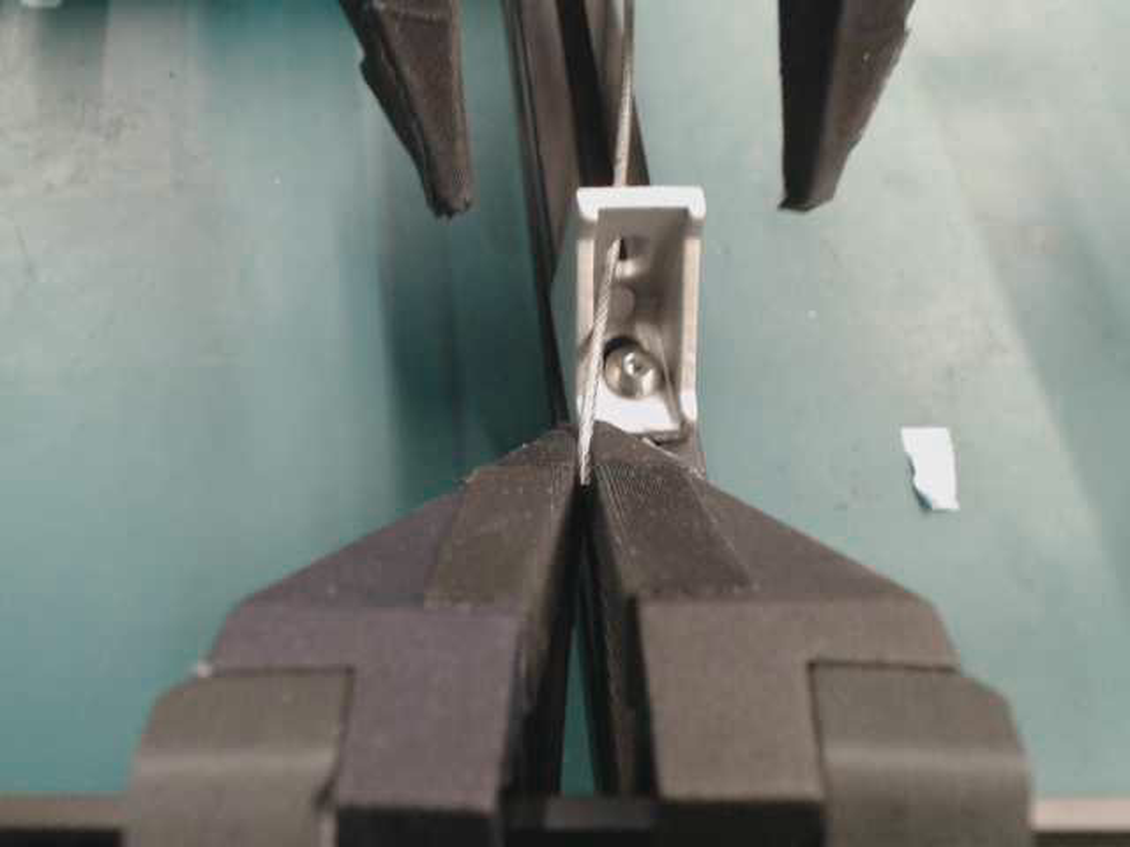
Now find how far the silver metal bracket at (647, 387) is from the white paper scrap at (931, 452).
Looks like 78 mm.

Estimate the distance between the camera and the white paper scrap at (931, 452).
Roughly 221 mm from the viewpoint.

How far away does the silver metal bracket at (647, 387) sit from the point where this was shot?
I'd say 174 mm.

